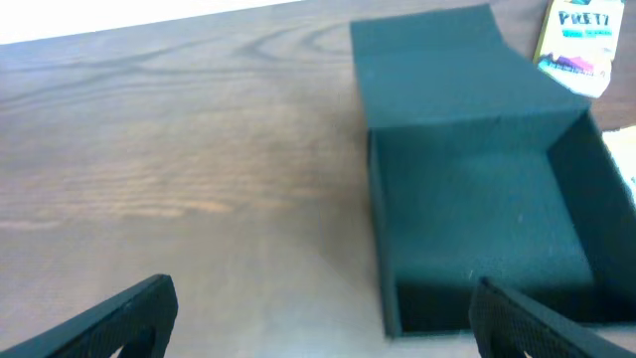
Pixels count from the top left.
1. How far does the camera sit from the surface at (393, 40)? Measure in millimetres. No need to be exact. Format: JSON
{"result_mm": 451}
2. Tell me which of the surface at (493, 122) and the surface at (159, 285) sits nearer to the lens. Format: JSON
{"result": "surface at (159, 285)"}
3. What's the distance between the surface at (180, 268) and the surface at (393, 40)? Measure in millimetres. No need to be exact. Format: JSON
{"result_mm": 401}
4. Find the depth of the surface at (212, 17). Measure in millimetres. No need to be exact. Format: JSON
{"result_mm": 517}
